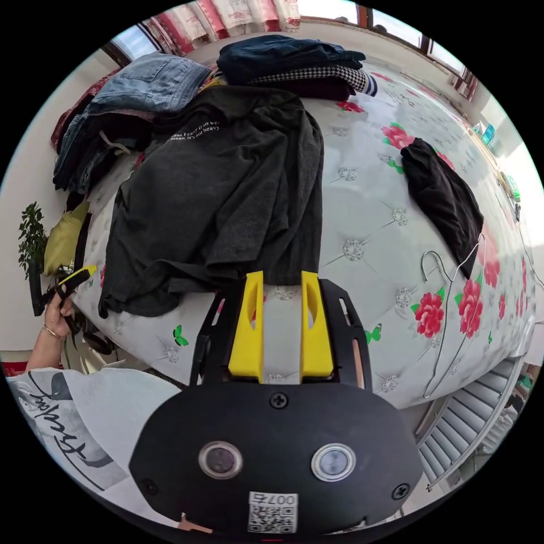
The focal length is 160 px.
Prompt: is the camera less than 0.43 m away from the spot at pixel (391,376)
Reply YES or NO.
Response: YES

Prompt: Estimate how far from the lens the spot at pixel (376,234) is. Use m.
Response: Approximately 0.213 m

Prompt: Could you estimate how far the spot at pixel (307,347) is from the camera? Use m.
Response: Approximately 0.067 m

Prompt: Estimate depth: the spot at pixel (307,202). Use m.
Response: Approximately 0.217 m

